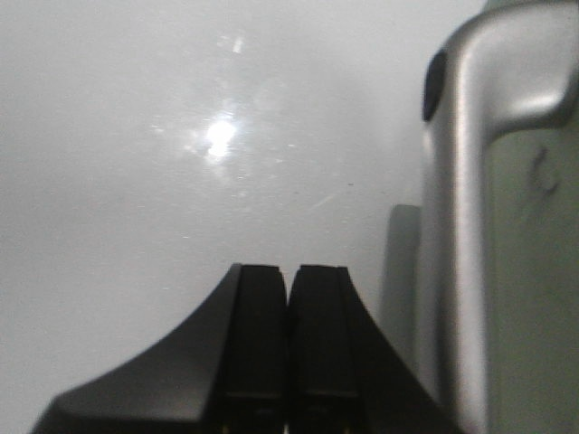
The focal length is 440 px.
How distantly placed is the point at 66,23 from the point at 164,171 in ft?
0.493

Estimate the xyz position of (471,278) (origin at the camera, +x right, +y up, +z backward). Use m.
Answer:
(0.073, -0.033, -0.179)

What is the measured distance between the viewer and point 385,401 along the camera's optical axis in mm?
69

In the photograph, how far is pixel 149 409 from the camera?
61 millimetres

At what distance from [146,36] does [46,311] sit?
22.3cm

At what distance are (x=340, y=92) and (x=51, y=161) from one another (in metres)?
0.231

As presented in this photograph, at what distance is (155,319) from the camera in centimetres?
29.9

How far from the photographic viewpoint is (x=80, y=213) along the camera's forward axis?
31.4cm

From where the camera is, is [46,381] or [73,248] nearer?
[46,381]

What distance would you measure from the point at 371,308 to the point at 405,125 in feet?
0.512

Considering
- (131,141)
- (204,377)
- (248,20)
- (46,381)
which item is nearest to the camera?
(204,377)

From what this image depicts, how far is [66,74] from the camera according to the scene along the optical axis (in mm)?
346

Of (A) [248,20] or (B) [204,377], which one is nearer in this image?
(B) [204,377]

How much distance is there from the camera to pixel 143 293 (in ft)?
0.995

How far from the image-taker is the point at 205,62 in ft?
1.204

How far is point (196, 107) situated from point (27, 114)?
0.123 meters

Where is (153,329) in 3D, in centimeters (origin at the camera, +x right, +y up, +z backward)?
(-9.1, -8.8, -29.7)

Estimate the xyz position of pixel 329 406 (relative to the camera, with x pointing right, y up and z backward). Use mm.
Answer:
(6, -33, -71)

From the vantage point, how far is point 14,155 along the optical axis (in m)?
0.320

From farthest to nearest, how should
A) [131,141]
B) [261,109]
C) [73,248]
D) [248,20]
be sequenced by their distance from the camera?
[248,20]
[261,109]
[131,141]
[73,248]

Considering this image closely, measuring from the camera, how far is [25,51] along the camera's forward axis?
0.348m

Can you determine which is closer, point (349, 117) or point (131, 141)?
point (131, 141)

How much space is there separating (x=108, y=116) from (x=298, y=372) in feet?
1.028
